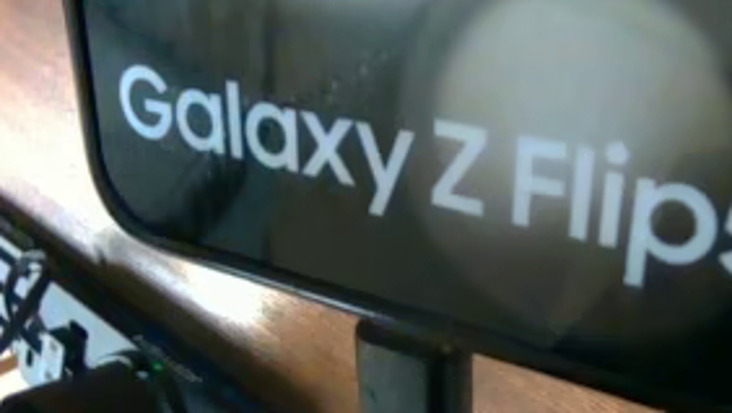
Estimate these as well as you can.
what is distance of the spot at pixel (144, 403) to the camera
Roughly is fine.
Answer:
15 inches
Relative to the camera, is the spot at pixel (499, 263) farther off than the spot at pixel (263, 341)? (yes/no)
Answer:
no
How far from the camera would you say the spot at pixel (289, 84) is? Roughly is fine.
Answer:
3 inches
At what distance from the camera does the spot at pixel (281, 118) appear? Roughly is fine.
Answer:
3 inches
